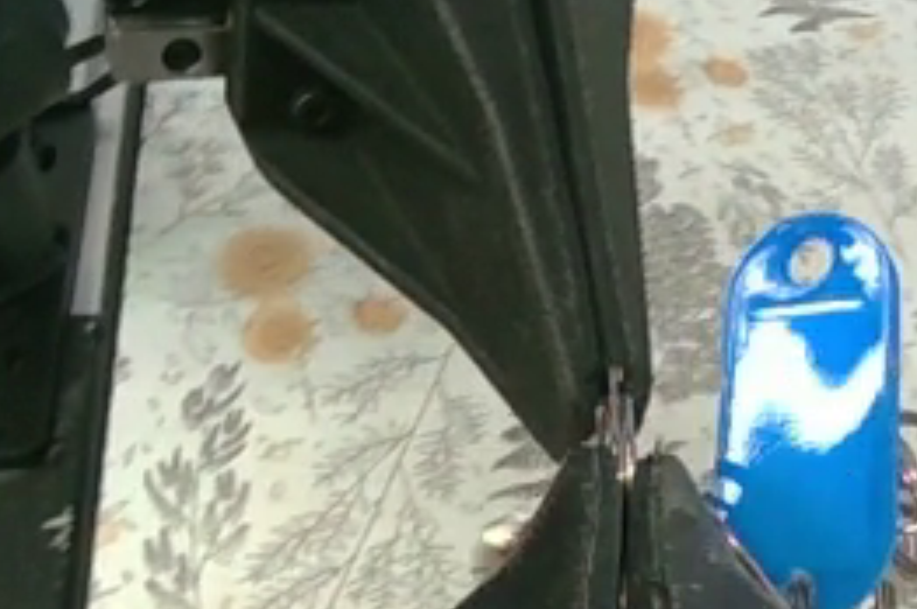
How wide is the blue tag at [813, 309] from the gripper's point of view (centimeters)? Tell me briefly.
2.0 centimeters, roughly.
Looking at this photo, what's the depth of the blue tag at [813, 309] (centimeters)? Tell me briefly.
15.8 centimeters from the camera.
Measure longest side of the blue tag at [813, 309]. Give it in centimeters. Tell me briefly.
around 4.4 centimeters
